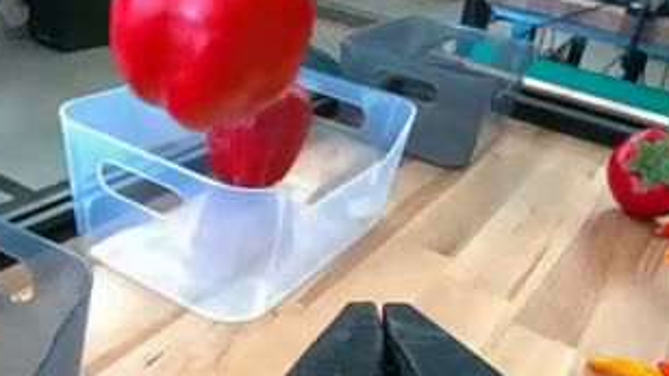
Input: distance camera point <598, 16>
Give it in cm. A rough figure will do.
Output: 174
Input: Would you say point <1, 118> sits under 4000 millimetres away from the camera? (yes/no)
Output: yes
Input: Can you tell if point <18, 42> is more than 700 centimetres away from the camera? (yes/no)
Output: no
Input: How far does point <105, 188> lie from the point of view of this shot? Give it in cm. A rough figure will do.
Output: 36
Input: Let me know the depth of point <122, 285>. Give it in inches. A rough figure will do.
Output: 15
